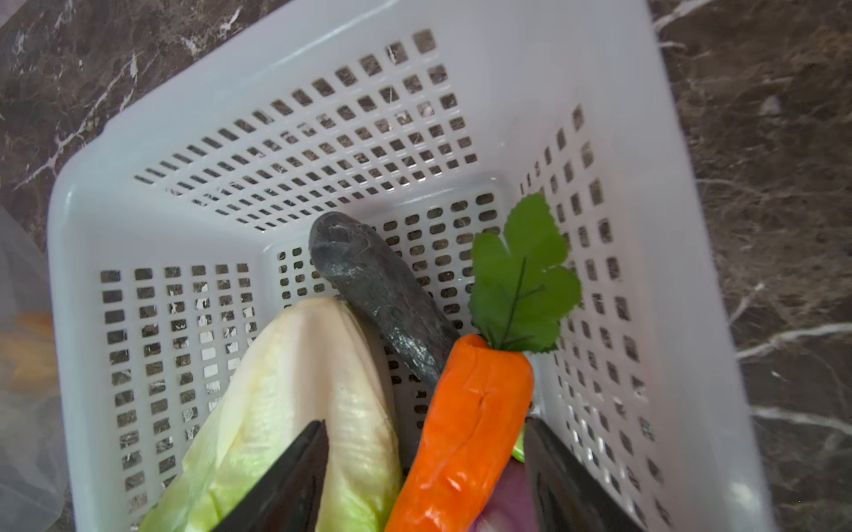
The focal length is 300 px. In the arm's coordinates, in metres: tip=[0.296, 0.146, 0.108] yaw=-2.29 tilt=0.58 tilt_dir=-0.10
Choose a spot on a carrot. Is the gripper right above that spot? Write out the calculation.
Carrot: pixel (465, 415)
Going straight down, the gripper lands at: (447, 396)
Gap right in the image ≈ 0.007 m
Gap up in the image ≈ -0.005 m
Image right, in the arm's axes = (cos(yaw), sin(yaw)) = (cos(-2.29), sin(-2.29)) = (-0.659, -0.752)
Image up, in the arm's axes = (-sin(yaw), cos(yaw)) = (0.752, -0.659)
Move = gap right × image right + gap up × image up = 0.007 × (-0.659, -0.752) + (-0.005) × (0.752, -0.659) = (-0.008, -0.002) m
New position = tip + move = (0.296, 0.146) + (-0.008, -0.002) = (0.288, 0.144) m
Distance to move = √((-0.008)² + (-0.002)²) = 0.008 m
Lined up (within 0.02 m)? 0.008 < 0.02, so yes
